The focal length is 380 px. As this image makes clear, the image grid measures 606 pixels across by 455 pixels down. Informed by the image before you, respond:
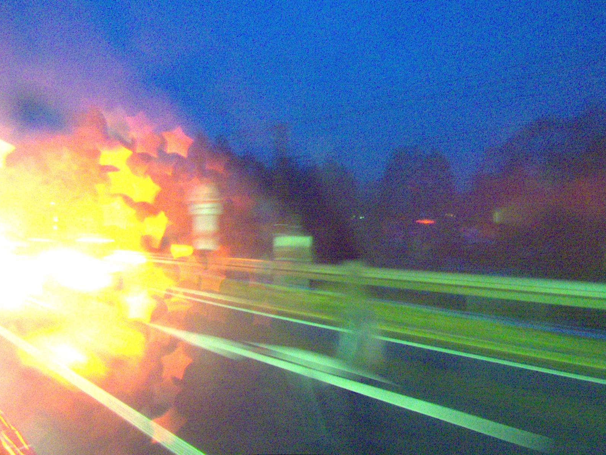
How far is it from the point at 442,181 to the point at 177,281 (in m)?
14.5

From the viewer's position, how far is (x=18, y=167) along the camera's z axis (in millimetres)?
73816

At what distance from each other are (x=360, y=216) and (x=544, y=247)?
26.3 metres

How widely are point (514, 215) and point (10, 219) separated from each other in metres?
92.0

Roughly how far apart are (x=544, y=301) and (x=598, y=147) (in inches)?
1684

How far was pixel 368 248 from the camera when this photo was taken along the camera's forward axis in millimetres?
27441

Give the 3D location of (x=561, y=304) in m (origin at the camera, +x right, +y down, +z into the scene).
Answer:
(3.19, 0.92, 4.76)

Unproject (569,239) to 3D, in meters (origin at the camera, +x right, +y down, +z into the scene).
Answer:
(26.27, 1.12, 38.10)

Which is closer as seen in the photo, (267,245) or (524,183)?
(267,245)

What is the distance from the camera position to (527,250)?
145 ft

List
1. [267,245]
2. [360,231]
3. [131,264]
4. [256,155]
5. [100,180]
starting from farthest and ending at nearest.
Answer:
[100,180] > [267,245] > [360,231] > [256,155] > [131,264]

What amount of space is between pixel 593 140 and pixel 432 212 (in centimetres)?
2767

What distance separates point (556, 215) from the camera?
133 ft

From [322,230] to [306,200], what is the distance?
2.76 meters

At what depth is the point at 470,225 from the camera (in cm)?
1817

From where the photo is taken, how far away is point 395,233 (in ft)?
82.2

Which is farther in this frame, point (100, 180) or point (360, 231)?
point (100, 180)

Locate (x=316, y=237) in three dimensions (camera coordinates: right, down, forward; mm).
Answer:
(883, 624, 24493)

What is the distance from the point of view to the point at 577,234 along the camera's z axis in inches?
1510

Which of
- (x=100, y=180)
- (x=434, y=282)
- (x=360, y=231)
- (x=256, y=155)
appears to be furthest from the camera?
(x=100, y=180)

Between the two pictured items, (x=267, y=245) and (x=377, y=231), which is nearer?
(x=377, y=231)

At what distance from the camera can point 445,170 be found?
19.9 metres

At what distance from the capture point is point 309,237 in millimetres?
23975
